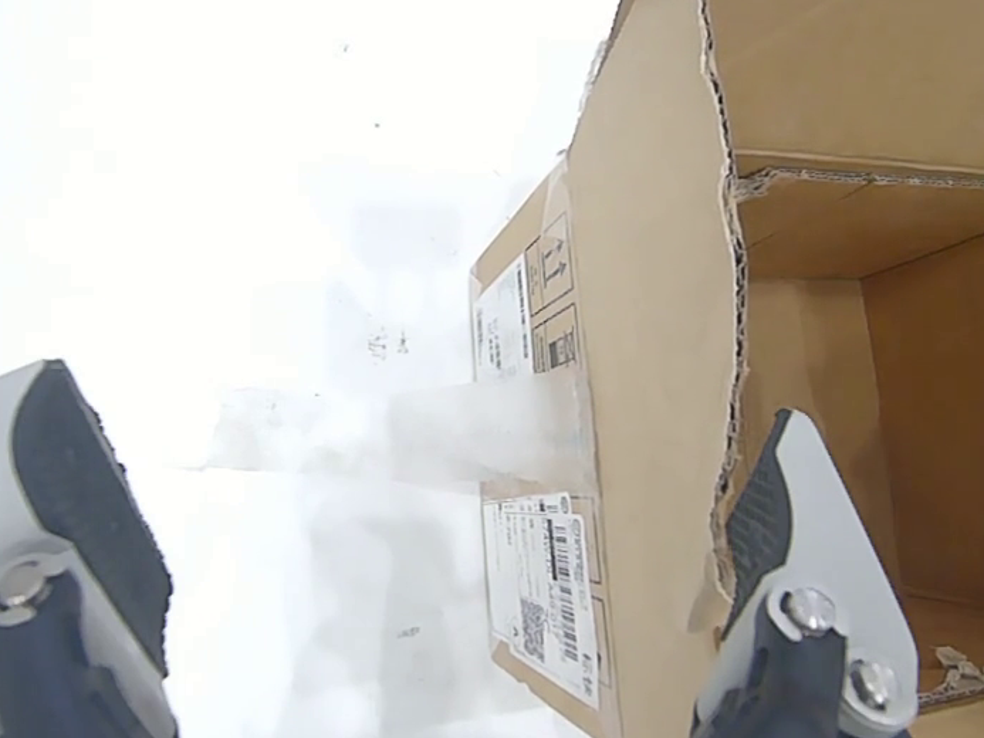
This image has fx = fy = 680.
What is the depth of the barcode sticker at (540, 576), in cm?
30.2
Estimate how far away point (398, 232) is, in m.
0.415
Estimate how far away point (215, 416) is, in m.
0.376
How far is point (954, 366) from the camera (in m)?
0.422
